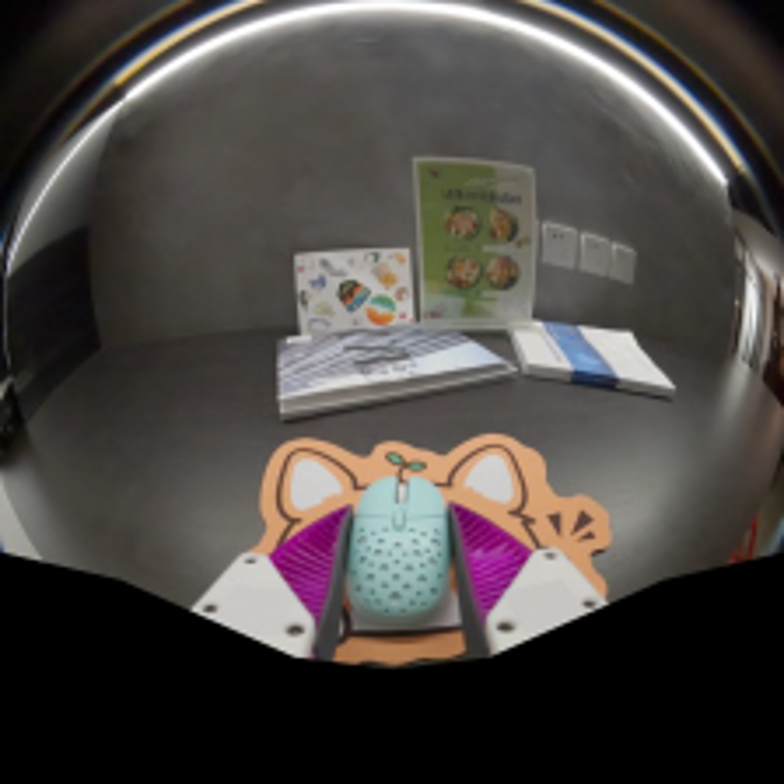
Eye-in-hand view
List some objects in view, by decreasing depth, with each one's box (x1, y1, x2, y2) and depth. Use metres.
- white illustrated card: [294, 248, 416, 336], 0.524 m
- white wall socket: [609, 245, 637, 284], 0.522 m
- white wall socket: [581, 234, 612, 276], 0.514 m
- white wall socket: [542, 224, 578, 270], 0.513 m
- green menu sign: [413, 158, 536, 329], 0.436 m
- white blue paper stack: [511, 322, 676, 399], 0.426 m
- white and grey book: [276, 326, 518, 420], 0.397 m
- orange cartoon mouse pad: [256, 434, 612, 665], 0.232 m

